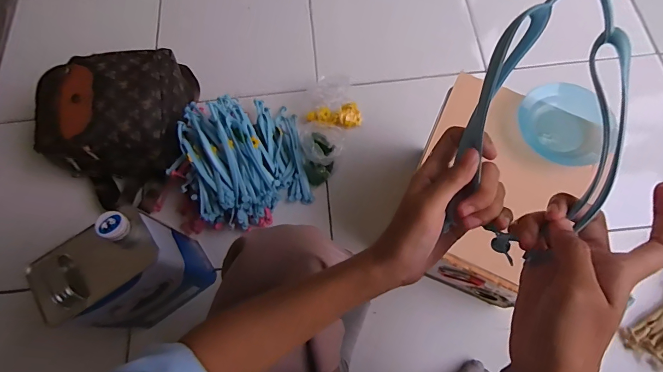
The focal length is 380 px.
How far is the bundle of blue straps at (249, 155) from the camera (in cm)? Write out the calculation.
Edges: (166, 171), (305, 171)
Physical size ≈ 27.6 cm
Size in pixels = 305 - 166 = 139 px
Depth = focal length · physical size / size in pixels = 380 · 27.6 / 139 = 75.5 cm
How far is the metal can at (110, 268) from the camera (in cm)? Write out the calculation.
Edges: (45, 323), (190, 236)
Physical size ≈ 26.4 cm
Size in pixels = √((190 - 45)² + (323 - 236)²) = 169 px
Depth = focal length · physical size / size in pixels = 380 · 26.4 / 169 = 59.4 cm
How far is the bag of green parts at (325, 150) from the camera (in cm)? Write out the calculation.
Edges: (317, 124), (317, 186)
Physical size ≈ 13.0 cm
Size in pixels = 186 - 124 = 62 px
Depth = focal length · physical size / size in pixels = 380 · 13.0 / 62 = 79.7 cm
